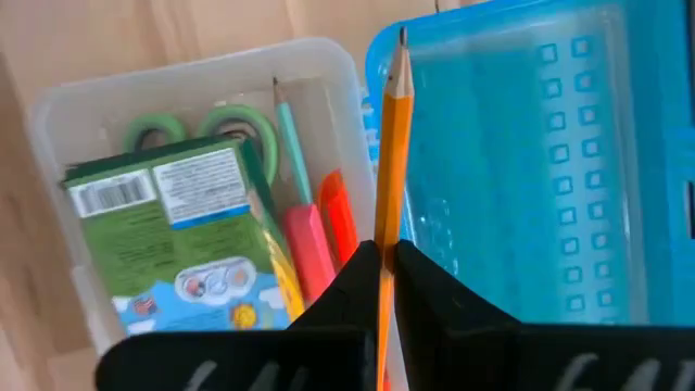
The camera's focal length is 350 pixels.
the depth at the pink-red pen at <310, 255>?
17.4 centimetres
is the teal pen at <290, 141> behind the surface at <388, 287> depth-wise
Write 1 for yes and 0 for no.
1
What's the depth of the surface at <512, 120> in this frame?
18.0 centimetres
Can you tell how much farther the camera is from the surface at <291, 216> than from the thin orange pencil at <388, 186>?
8.3 centimetres
What depth does the camera see the blue translucent lid at <543, 163> at?
18.5 centimetres
If I'm looking through this camera, how far away is the surface at <272, 274>?
14.9 centimetres
Of the two, the surface at <505, 191> and the surface at <464, 290>, which one is farther back?
the surface at <505, 191>
The surface at <644, 98> — depth?
18.0 centimetres
